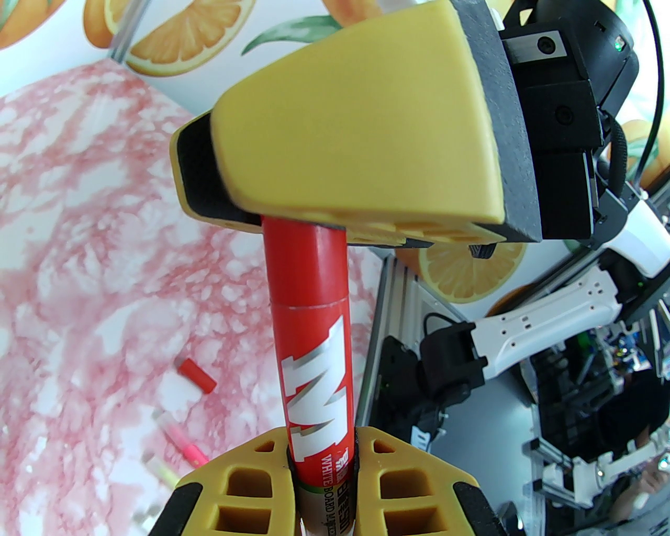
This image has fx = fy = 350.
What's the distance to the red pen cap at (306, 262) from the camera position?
5.5 cm.
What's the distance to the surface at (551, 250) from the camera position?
60.9 cm.
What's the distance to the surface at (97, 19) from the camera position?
39.2 cm.
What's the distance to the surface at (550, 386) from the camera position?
278.2 cm.
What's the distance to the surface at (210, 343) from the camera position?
34.8 cm.
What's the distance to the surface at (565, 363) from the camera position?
282.0 cm.
